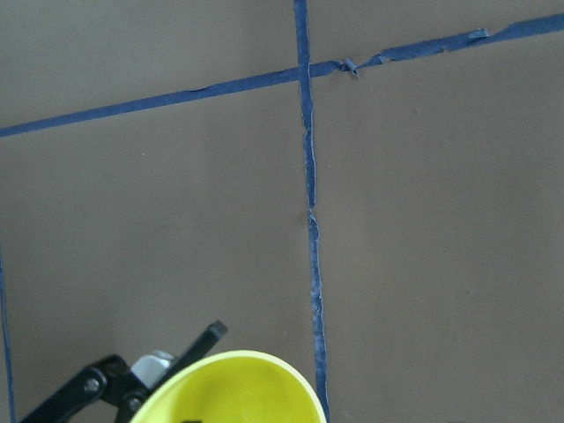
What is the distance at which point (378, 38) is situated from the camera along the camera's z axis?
0.291 m

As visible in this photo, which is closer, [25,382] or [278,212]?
[278,212]

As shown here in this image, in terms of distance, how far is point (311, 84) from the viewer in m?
0.313

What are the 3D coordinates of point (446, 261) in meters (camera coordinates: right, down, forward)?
(0.112, 0.035, 0.280)

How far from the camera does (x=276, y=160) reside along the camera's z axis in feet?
1.077

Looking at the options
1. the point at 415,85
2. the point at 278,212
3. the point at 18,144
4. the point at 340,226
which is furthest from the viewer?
the point at 18,144

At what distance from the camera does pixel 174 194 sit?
37.2 cm

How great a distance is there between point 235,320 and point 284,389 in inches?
6.55

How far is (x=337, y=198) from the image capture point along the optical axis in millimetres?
309

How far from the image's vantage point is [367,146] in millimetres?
298

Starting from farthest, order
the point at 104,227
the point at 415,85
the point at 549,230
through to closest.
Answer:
the point at 104,227 → the point at 415,85 → the point at 549,230

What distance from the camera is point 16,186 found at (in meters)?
0.463

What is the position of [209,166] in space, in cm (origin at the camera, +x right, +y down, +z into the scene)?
(-6.4, -3.8, 35.5)

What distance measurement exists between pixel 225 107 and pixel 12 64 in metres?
0.287

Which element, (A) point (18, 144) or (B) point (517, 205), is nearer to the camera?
(B) point (517, 205)

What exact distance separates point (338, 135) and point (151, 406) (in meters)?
0.218

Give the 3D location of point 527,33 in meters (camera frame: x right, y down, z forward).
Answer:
(0.153, -0.111, 0.254)

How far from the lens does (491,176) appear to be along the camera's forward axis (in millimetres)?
266

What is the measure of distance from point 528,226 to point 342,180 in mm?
126

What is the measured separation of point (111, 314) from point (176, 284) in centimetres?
9.1

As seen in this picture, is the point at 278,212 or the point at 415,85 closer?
the point at 415,85

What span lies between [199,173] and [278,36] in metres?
0.131

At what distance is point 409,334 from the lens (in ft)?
0.962
